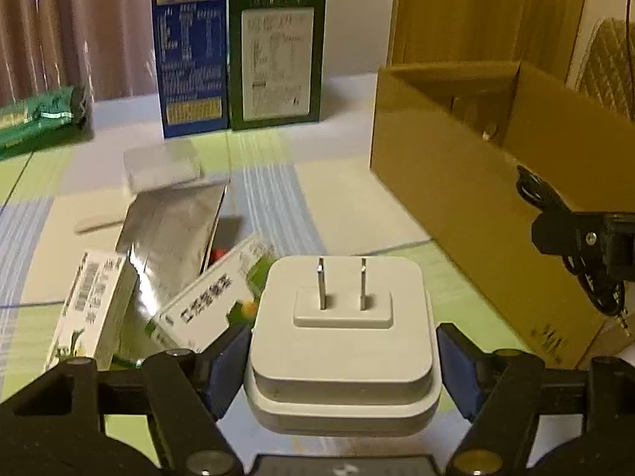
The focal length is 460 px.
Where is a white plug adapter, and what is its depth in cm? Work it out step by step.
Position in the image: (343, 338)
Endpoints: (251, 345), (437, 347)
Span in pixels = √((437 - 251)² + (347 - 345)²) = 186 px
Physical span ≈ 5.5 cm
Depth = focal length × physical span / span in pixels = 460 × 5.5 / 186 = 13.6 cm
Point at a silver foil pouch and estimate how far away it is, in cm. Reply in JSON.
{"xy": [177, 228], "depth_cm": 35.7}
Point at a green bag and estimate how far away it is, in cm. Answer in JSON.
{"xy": [18, 123], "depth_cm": 50.5}
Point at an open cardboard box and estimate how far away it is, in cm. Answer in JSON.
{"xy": [472, 172], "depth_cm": 35.8}
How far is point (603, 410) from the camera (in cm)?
6.9
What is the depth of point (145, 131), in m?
0.592
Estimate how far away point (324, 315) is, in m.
0.134
